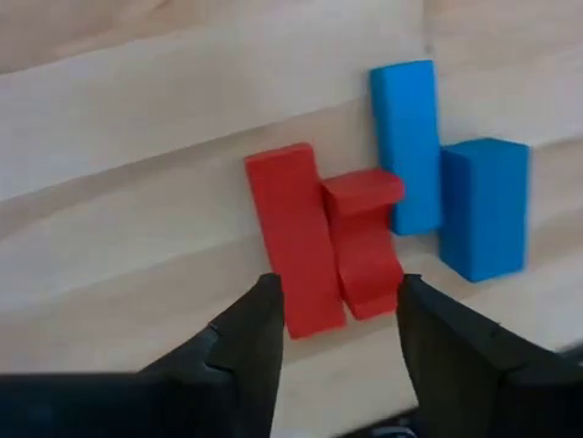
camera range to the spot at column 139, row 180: 0.170 m.
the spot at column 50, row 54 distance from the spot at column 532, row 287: 0.267 m.
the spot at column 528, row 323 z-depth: 0.237 m.
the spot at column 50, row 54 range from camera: 0.149 m.
